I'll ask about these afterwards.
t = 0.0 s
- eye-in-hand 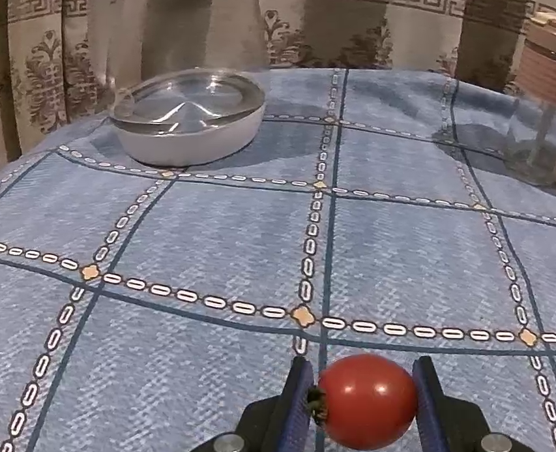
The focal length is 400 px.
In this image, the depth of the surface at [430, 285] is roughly 0.217 m.
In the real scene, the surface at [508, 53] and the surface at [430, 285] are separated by 0.422 m, point to point.
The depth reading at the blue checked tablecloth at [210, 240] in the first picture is 0.248 m.
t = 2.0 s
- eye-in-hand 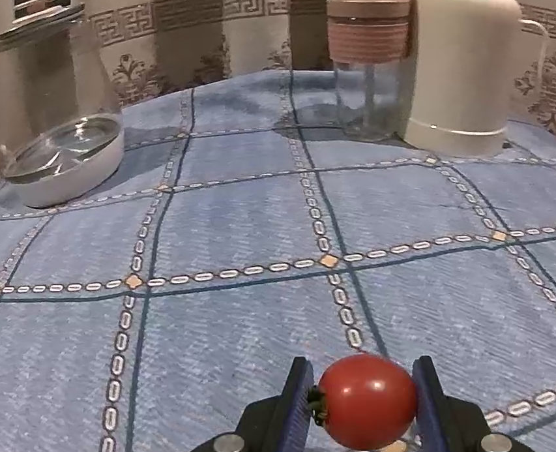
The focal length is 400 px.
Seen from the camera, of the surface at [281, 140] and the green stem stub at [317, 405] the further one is the surface at [281, 140].
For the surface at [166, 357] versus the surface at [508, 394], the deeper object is the surface at [166, 357].
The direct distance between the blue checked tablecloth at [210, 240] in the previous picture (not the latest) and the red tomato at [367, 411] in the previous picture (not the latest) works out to 0.168 m.
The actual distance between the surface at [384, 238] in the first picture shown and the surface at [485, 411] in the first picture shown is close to 0.129 m.
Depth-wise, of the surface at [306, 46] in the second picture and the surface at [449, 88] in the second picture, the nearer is the surface at [449, 88] in the second picture.
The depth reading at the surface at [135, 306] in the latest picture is 0.231 m.
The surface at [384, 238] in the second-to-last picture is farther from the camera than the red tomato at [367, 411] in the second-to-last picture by 0.153 m.
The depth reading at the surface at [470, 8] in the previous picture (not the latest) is 0.429 m.
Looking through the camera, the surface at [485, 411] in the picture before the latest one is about 0.152 m away.
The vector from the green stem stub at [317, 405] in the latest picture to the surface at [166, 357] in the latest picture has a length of 0.117 m.
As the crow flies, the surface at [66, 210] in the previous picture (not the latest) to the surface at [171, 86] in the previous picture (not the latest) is 0.170 m.
